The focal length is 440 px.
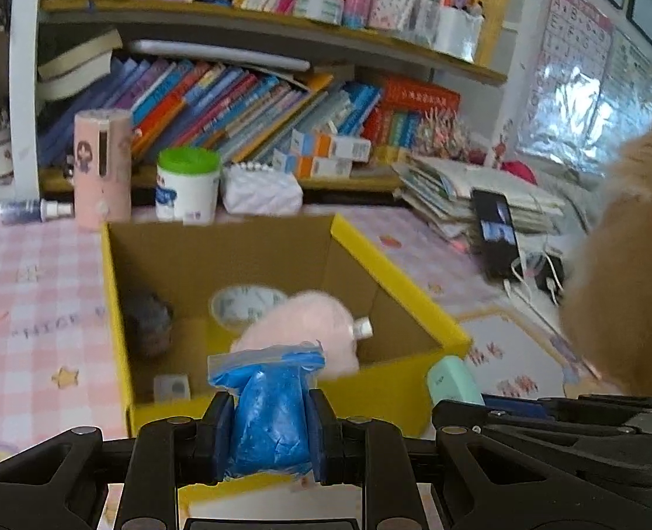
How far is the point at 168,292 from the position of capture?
0.41m

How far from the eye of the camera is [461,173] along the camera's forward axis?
30.60 inches

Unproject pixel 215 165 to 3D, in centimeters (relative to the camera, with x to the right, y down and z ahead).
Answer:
(-15.7, -14.6, 60.9)

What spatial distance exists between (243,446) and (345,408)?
167mm

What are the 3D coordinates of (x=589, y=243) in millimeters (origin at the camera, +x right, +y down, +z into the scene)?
(412, -39, 590)

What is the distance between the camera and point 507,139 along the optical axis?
0.96 metres

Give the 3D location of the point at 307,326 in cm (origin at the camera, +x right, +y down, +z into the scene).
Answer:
(-1.4, 4.7, 33.1)

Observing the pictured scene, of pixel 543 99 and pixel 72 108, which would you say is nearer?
pixel 72 108

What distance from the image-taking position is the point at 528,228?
0.76 meters

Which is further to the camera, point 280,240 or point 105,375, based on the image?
point 280,240

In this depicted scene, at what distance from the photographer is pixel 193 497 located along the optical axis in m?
0.26

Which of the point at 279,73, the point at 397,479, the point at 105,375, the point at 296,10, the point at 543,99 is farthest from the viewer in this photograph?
the point at 543,99

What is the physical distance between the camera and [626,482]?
10.0 centimetres

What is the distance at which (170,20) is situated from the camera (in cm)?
61.9

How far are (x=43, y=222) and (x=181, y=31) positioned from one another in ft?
1.30

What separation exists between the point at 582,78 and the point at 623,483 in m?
1.81

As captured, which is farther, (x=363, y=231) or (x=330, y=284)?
(x=363, y=231)

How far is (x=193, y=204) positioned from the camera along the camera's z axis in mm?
603

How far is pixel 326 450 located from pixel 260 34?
0.80m

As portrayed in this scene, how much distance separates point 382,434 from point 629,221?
2.055 feet

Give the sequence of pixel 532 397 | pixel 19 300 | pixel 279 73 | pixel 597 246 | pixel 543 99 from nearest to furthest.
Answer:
pixel 19 300 → pixel 532 397 → pixel 597 246 → pixel 279 73 → pixel 543 99

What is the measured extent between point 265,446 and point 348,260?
339 millimetres

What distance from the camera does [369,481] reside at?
0.242 ft
